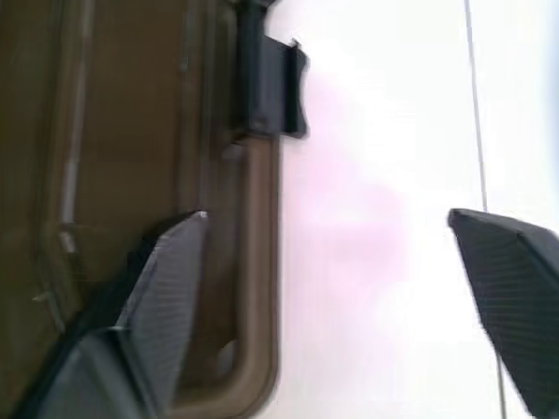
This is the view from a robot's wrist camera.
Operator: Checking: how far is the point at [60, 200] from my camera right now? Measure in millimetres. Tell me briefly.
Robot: 92 mm from the camera.
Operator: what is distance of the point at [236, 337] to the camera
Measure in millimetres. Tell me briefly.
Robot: Depth: 109 mm.
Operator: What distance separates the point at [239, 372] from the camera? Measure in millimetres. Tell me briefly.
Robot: Around 106 mm.
